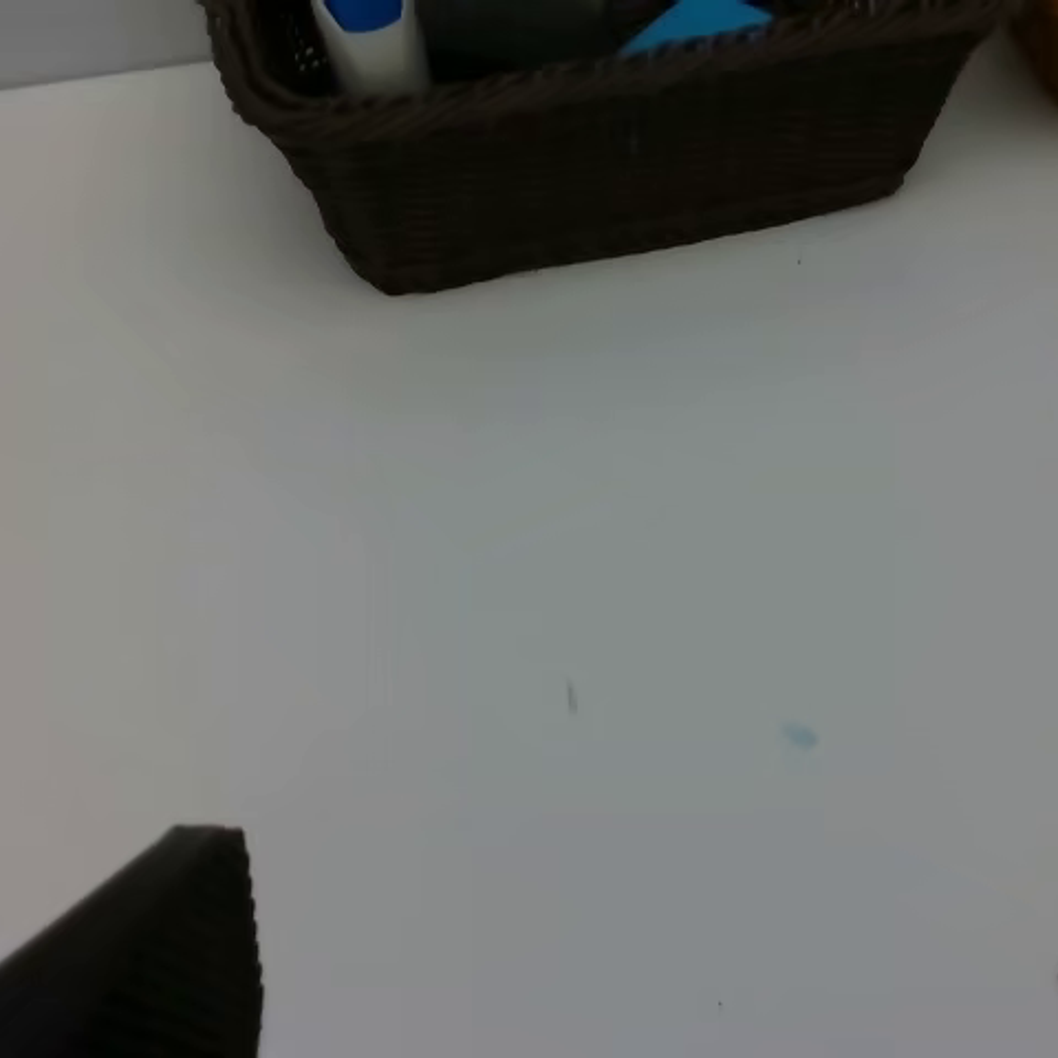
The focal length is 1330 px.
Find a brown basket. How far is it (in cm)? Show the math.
Pixel: (452, 186)
Edges: (278, 146), (920, 146)
Apparent size = 920 - 278 = 642 px
Actual size ~ 24.6 cm
Depth = focal length * actual size / apparent size = 1330 * 24.6 / 642 = 51.0 cm
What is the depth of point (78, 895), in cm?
37.6
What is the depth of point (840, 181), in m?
0.534
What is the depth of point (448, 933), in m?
0.372
